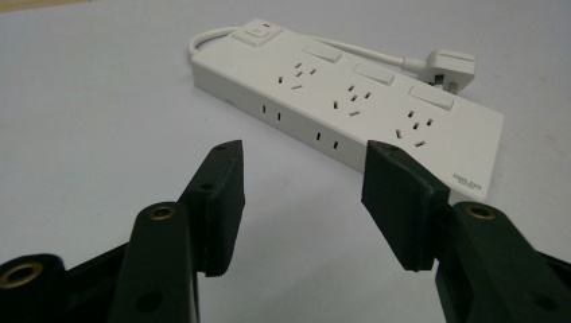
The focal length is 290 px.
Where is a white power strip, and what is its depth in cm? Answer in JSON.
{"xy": [338, 101], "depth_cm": 19.6}
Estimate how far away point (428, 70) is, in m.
0.226
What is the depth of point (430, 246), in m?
0.079
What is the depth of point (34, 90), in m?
0.218
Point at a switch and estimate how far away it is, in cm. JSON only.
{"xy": [319, 50], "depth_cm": 23.2}
